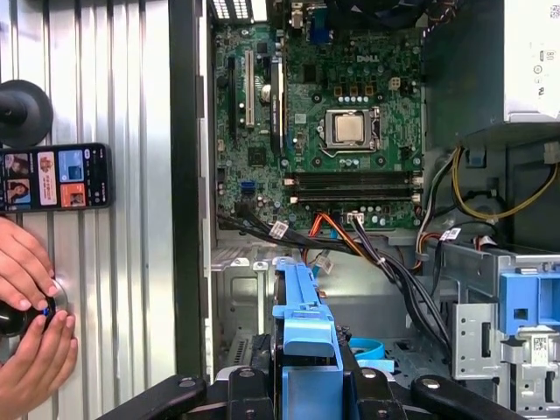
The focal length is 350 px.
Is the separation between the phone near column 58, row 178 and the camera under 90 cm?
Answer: yep
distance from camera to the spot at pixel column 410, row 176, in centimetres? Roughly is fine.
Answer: 40 cm
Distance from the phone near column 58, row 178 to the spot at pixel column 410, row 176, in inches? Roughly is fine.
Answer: 17 in
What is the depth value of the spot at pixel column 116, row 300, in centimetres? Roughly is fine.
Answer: 44 cm
